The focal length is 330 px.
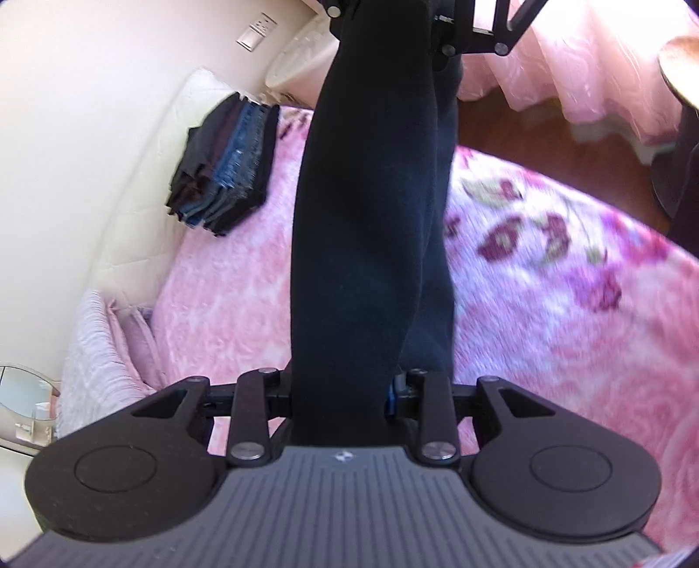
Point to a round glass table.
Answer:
(22, 393)

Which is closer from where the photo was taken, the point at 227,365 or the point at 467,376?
the point at 467,376

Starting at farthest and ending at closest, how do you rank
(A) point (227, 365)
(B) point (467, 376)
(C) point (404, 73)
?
1. (A) point (227, 365)
2. (B) point (467, 376)
3. (C) point (404, 73)

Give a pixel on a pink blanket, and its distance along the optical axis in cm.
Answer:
(227,279), 64.6 cm

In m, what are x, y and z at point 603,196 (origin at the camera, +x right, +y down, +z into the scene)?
(0.693, -0.231, 0.655)

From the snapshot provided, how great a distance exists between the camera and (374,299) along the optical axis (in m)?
0.11

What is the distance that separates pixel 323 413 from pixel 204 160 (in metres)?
0.67

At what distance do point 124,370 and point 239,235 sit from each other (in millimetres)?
505

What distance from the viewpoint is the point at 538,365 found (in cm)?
25.0

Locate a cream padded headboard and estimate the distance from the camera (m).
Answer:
(130,209), 0.876 m

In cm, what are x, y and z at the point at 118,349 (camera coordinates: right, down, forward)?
(-67.6, 19.9, 79.3)

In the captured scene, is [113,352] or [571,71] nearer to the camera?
[571,71]

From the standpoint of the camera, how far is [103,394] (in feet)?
2.02

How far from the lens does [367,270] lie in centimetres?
10.6

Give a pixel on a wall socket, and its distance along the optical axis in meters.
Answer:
[264,23], 0.940 meters

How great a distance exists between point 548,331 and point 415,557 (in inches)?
10.86

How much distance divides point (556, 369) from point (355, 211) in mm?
245

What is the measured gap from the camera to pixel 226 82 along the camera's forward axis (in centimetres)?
99.3

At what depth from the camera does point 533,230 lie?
0.933 feet

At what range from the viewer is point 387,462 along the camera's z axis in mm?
60

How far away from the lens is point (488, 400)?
0.08 m
